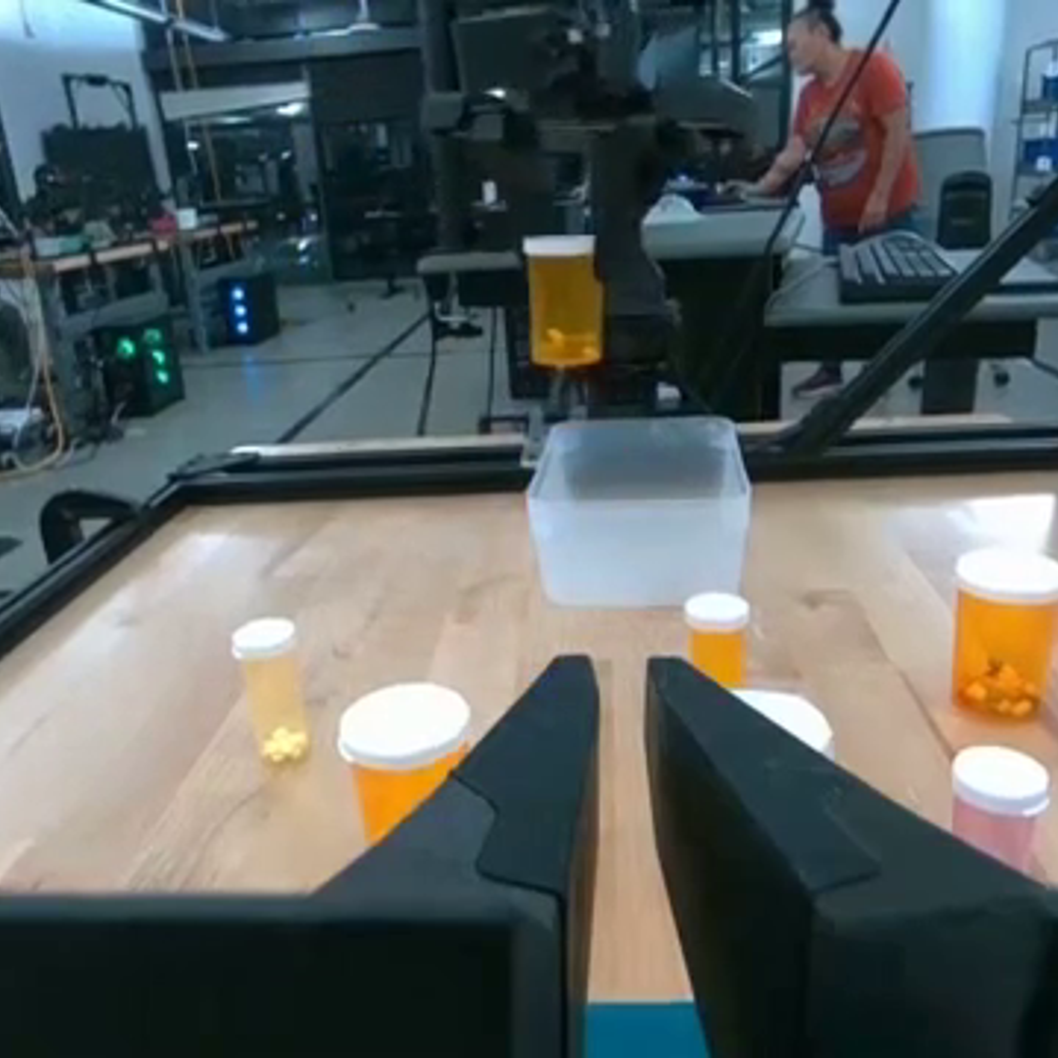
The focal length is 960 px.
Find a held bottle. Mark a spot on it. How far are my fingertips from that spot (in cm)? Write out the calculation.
Where the fingertips would meet: pixel (624, 706), depth ≈ 11.0 cm
Held bottle: pixel (565, 304), depth ≈ 53.5 cm
Ahead = object depth - fingertip depth = 53.5 - 11.0 = 42.5 cm
Right of the fingertips ≈ 0.6 cm
Down from the fingertips ≈ -15.2 cm
Total distance = √(ahead² + right² + down²) = √(42.5² + 0.6² + (-15.2)²) = 45.1 cm
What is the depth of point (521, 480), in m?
0.755
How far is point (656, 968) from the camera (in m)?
0.301
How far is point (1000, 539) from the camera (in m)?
0.604
